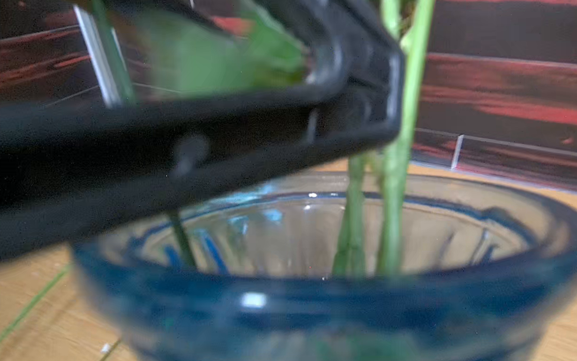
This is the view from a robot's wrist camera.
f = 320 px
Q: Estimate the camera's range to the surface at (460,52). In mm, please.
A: 388mm
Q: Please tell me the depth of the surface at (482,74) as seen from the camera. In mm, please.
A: 389mm
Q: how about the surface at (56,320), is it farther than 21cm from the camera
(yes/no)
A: Yes
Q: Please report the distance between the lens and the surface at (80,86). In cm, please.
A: 66.4cm
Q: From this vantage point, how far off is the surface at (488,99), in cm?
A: 40.0cm
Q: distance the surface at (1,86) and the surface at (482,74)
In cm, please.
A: 75.7cm
